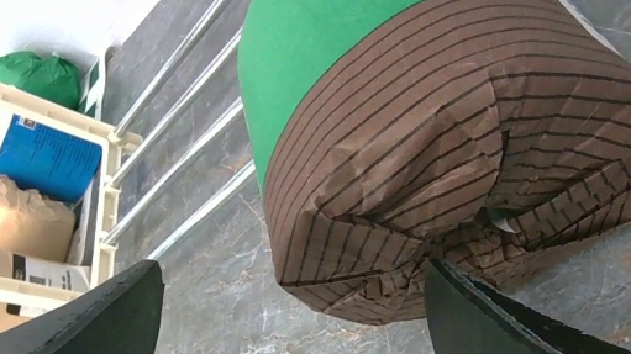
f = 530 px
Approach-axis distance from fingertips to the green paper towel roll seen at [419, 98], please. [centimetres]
1.3
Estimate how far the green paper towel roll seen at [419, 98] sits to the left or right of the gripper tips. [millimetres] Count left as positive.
-28
